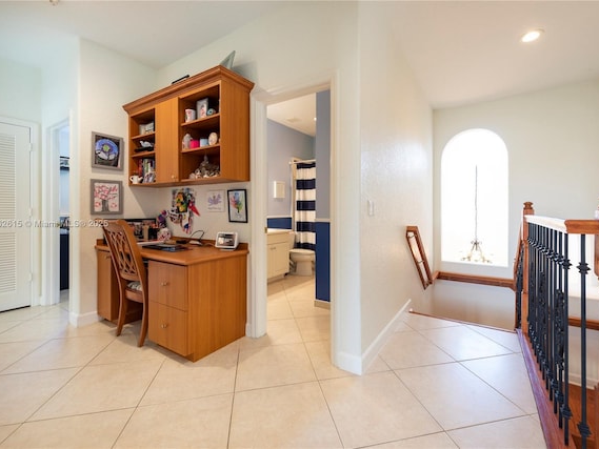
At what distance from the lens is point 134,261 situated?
2126 mm

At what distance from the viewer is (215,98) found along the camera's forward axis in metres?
2.44

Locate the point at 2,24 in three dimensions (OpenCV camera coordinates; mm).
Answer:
(-2537, -1715, 2451)

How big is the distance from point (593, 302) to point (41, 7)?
6.09m

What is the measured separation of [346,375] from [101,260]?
8.11 feet

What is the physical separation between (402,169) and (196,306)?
2.20 m

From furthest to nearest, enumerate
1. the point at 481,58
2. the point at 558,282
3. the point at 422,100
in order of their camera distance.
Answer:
the point at 422,100 → the point at 481,58 → the point at 558,282

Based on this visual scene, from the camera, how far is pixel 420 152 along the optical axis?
3.39 meters

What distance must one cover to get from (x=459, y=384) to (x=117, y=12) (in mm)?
3724

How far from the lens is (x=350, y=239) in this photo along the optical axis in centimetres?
186

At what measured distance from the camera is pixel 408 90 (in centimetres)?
290

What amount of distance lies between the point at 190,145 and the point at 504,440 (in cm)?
287

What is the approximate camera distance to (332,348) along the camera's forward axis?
1945 mm

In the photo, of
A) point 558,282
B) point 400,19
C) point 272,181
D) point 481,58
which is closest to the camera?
point 558,282

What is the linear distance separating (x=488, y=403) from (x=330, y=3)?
8.97ft

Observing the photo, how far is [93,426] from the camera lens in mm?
1422

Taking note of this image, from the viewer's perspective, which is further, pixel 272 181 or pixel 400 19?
pixel 272 181

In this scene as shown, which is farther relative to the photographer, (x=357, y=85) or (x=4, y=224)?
(x=4, y=224)

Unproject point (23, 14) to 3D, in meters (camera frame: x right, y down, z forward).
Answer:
(-2.23, -1.71, 2.31)

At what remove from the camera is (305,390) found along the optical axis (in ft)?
5.45

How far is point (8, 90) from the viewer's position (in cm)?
303

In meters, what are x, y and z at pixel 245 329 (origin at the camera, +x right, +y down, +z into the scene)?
(-0.46, 0.91, 2.38)
